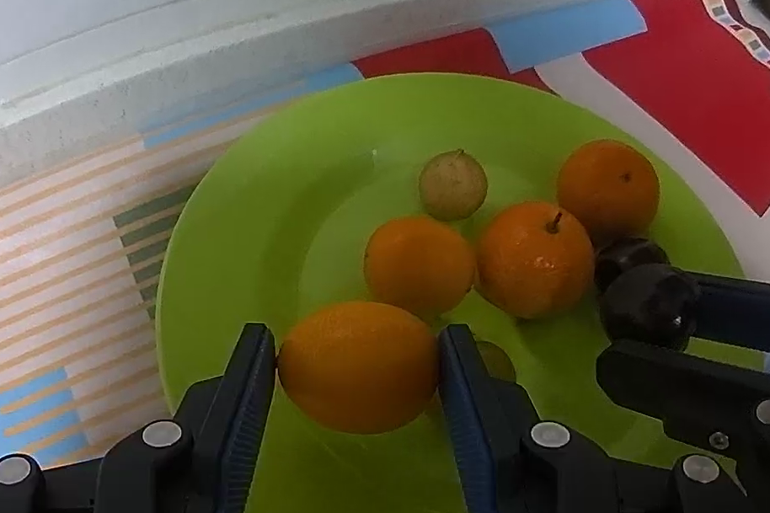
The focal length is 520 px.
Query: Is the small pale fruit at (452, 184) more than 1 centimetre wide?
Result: Yep.
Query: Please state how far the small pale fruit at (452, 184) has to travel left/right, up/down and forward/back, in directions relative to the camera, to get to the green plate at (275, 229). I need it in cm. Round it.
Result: Left 6 centimetres; down 2 centimetres; back 0 centimetres.
